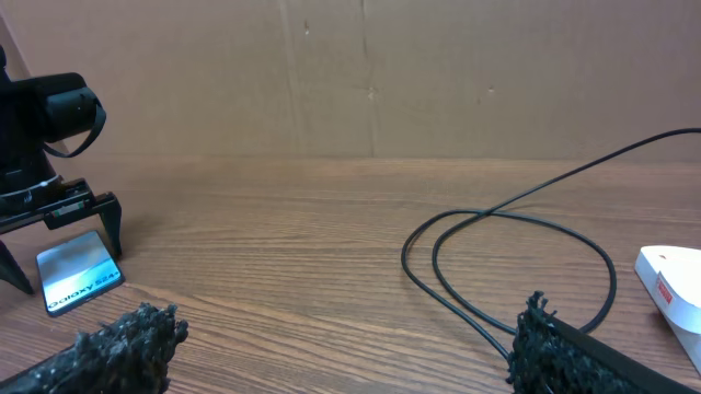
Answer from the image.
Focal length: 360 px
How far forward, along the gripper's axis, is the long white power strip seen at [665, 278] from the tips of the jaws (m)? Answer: Still 0.146 metres.
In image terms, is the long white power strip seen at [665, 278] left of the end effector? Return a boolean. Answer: false
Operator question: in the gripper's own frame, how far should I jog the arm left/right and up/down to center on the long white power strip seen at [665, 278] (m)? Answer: You'd move 0.239 metres to the right and 0.096 metres down.
